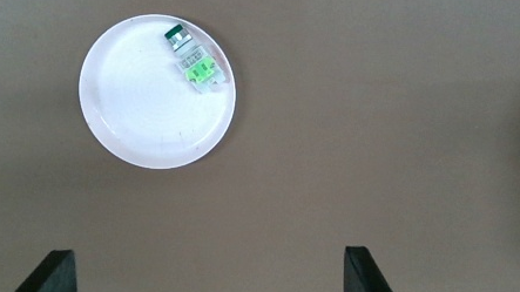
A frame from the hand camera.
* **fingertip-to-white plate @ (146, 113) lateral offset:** 10.8cm left
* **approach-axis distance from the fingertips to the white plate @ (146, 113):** 39.6cm
